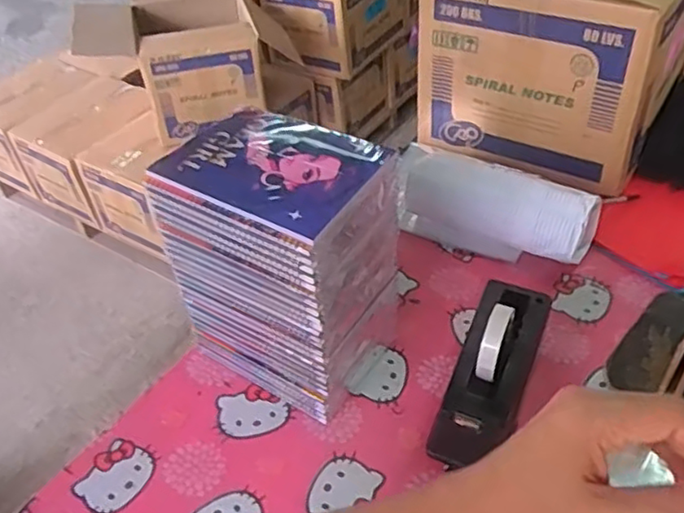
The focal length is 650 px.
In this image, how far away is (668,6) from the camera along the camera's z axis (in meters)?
0.81

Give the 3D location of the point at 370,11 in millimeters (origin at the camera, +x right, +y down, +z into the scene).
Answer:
(105, -915, 2414)

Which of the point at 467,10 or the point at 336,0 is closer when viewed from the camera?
the point at 467,10

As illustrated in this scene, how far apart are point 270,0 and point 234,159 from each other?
2.01 meters

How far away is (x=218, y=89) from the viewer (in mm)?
2035

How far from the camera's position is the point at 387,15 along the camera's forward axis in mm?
2548

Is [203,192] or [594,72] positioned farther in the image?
[594,72]

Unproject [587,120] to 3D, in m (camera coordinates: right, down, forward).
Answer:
(0.357, -0.198, 0.939)

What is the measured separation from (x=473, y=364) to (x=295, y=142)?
29.8cm

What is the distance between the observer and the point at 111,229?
2261mm

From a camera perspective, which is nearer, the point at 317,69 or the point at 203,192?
the point at 203,192

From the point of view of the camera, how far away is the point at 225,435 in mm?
742

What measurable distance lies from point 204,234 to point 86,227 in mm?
1906

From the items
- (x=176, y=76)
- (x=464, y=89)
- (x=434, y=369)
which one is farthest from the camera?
(x=176, y=76)

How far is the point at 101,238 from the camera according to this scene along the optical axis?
234.3 centimetres

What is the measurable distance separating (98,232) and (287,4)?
1.10 meters

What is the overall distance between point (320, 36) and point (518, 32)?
1560 millimetres

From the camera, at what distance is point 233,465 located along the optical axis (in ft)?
2.34

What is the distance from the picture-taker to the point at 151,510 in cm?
68.4

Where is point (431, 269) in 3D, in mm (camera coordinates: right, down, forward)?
(129, 18, 922)

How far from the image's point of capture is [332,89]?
247.2 centimetres

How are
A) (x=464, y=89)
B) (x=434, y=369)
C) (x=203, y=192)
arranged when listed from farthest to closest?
(x=464, y=89) → (x=434, y=369) → (x=203, y=192)

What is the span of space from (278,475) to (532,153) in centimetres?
66.1
